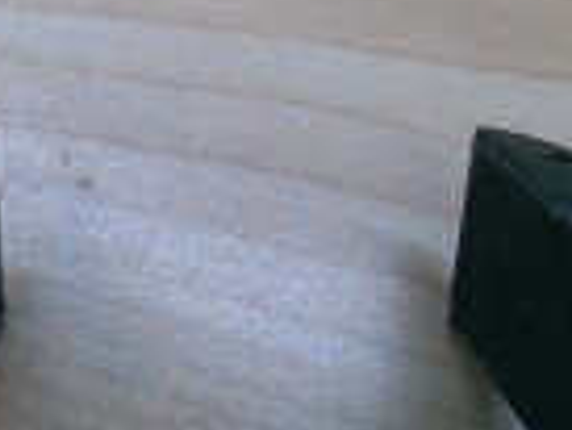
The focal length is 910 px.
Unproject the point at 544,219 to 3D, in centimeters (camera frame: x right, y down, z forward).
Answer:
(2.3, 0.0, 8.5)

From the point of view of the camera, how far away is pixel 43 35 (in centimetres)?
12.8

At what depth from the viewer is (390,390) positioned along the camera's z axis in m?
0.114

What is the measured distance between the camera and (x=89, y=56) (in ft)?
0.418

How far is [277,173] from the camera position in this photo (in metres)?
0.124

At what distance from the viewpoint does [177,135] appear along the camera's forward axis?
12.4 cm

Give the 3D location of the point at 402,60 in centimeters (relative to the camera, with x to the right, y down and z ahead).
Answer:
(1.6, -2.2, 13.4)

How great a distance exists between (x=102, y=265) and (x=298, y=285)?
2.5 centimetres

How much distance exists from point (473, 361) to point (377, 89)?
1.57 inches

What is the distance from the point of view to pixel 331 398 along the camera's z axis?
0.112 m

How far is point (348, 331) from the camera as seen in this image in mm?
116

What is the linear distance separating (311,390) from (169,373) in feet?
0.057

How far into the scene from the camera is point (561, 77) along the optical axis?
13.6 cm

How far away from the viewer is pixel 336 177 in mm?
125

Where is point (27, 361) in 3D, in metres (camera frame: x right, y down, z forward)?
(-0.032, 0.018, 0.109)
